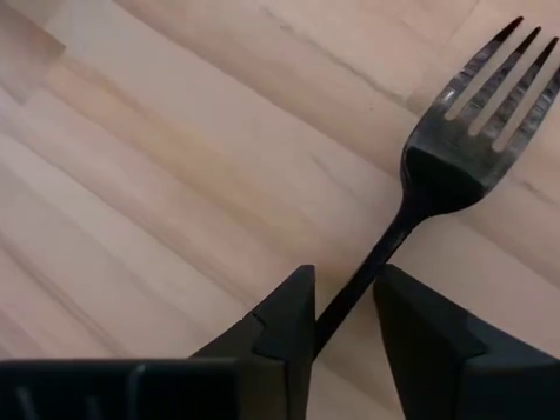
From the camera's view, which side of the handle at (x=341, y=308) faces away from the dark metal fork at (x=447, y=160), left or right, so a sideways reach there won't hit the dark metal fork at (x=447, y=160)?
left
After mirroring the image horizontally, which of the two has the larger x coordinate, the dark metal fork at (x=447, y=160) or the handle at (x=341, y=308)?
the handle
